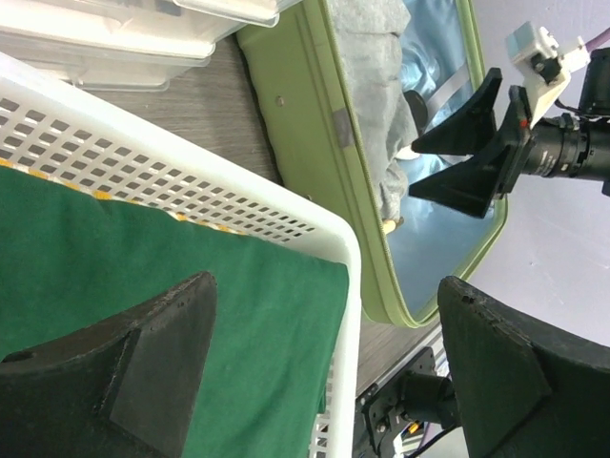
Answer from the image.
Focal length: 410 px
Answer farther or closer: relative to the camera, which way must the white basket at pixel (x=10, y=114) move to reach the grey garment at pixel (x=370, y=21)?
farther

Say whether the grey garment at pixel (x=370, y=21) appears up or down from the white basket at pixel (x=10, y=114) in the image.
up

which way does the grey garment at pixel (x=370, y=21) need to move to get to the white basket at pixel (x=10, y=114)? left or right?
left

